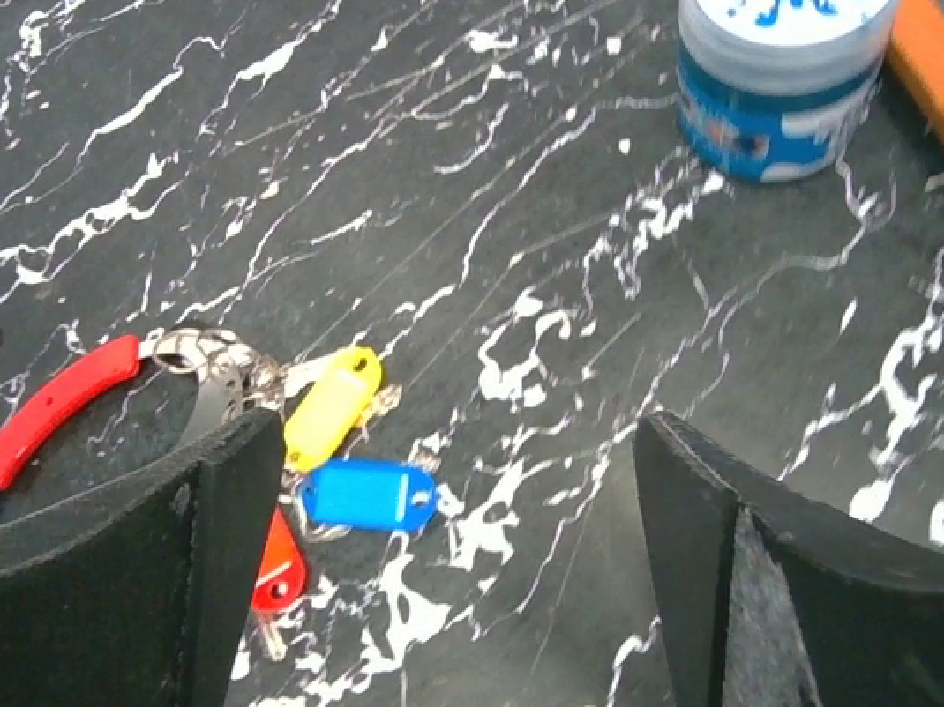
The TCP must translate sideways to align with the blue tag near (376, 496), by 1.2 in left.
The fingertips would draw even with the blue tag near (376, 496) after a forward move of 1.6 in.
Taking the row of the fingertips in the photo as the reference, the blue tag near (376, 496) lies below it.
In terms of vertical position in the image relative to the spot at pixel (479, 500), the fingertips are further up.
